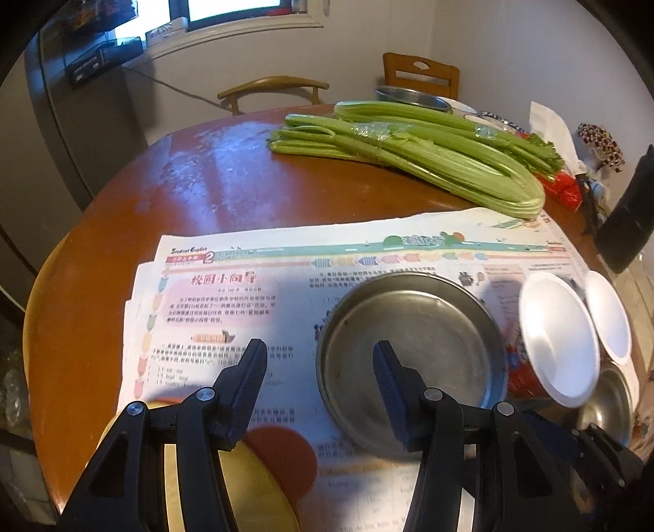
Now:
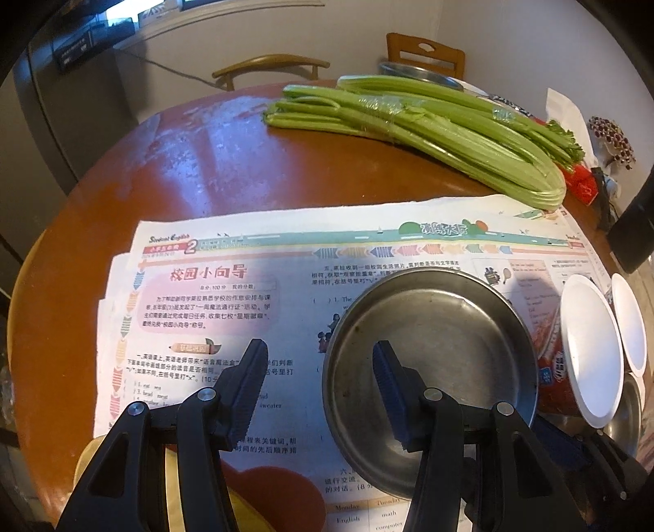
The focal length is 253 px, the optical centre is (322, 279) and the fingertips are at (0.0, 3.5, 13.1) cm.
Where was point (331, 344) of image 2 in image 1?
[322, 334]
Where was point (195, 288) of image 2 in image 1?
[213, 290]
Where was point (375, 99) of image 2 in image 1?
[365, 126]
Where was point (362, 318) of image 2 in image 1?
[350, 314]
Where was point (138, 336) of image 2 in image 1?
[163, 329]
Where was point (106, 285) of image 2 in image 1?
[132, 288]
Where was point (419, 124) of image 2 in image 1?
[403, 148]
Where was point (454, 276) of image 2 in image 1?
[429, 279]
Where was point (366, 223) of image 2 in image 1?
[355, 238]
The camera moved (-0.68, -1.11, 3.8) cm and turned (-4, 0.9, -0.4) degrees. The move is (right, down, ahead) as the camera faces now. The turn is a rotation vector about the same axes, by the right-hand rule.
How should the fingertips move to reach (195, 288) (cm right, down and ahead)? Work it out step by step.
Same point in image 1: (213, 290)
Lens distortion: small
Corrected for the turn = (213, 290) rotated by (4, -0.9, 0.4) degrees = (208, 272)
Parallax in y = 272 − 288 = -16 px
Pixels from centre = 272 − 279 = -7 px
Depth = (focal length × move down − pixels from centre × move ahead) ÷ parallax = (253 × (-1.11) − (-7) × 3.8) ÷ (-16) = (-280.83 − (-26.6)) ÷ (-16) = -254.23 ÷ (-16) = 15.9 cm
Right of the camera ≈ -8.8 cm
Down from the camera ≈ 0.6 cm
Offset = (right, down, depth) − fingertips = (-8.8, 0.6, 15.9) − (0.0, 3.5, 13.1) = (-8.8, -2.9, 2.8) cm
Would closing now pinch that exact spot? no
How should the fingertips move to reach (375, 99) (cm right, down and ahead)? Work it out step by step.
Same point in image 1: (365, 126)
Lens distortion: too large to triangulate
Estimated depth ≈ 23.2 cm
Right of the camera ≈ 6.0 cm
Down from the camera ≈ -20.8 cm
Offset = (right, down, depth) − fingertips = (6.0, -20.8, 23.2) − (0.0, 3.5, 13.1) = (6.0, -24.3, 10.1) cm
Would closing now pinch that exact spot? no
